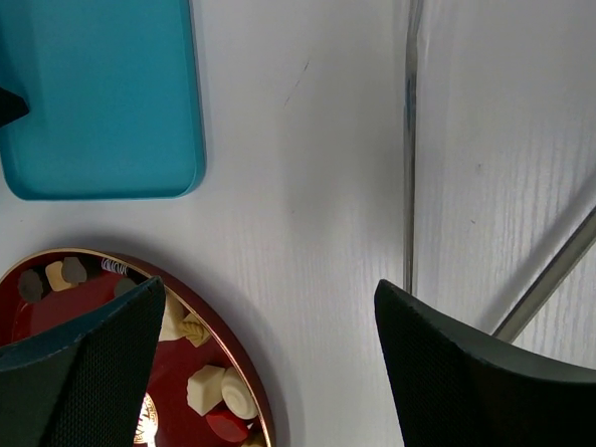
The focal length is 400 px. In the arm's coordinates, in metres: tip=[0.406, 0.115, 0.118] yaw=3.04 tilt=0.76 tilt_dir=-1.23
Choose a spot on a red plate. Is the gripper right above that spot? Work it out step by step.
Red plate: pixel (186, 441)
Where the gripper would land: (333, 239)
Gap right in the picture ~ -0.116 m
Gap up in the picture ~ -0.180 m
Picture right, in the arm's axes = (cos(yaw), sin(yaw)) = (cos(3.04), sin(3.04)) = (-0.995, 0.101)
Picture up, in the arm's axes = (-sin(yaw), cos(yaw)) = (-0.101, -0.995)
Move = gap right * picture right + gap up * picture up = -0.116 * (-0.995, 0.101) + (-0.180) * (-0.101, -0.995) = (0.134, 0.167) m
New position = tip + move = (0.406, 0.115) + (0.134, 0.167) = (0.540, 0.282) m
Distance to move = sqrt(0.134**2 + 0.167**2) = 0.214 m
Lined up (within 0.02 m)? 0.214 >= 0.02, so no
